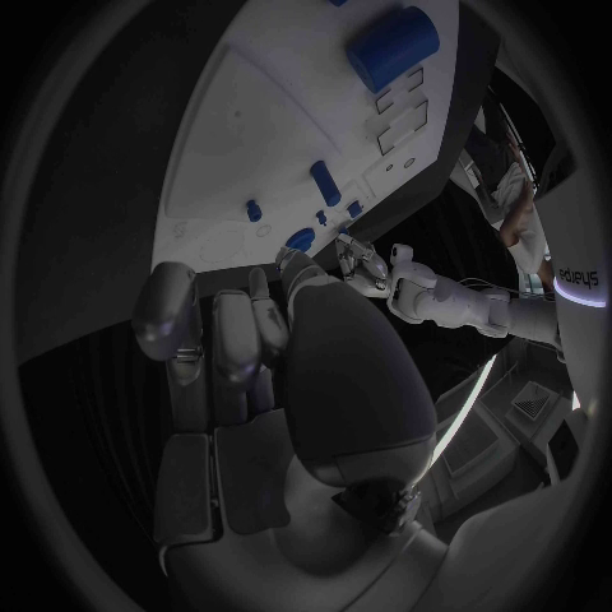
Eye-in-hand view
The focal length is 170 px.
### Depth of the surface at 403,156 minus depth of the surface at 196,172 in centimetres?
10.6 cm

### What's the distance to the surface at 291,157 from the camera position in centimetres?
12.8 cm

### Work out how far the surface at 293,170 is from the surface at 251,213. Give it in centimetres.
5.2 cm

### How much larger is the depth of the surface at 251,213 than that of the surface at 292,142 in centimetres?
3.5 cm

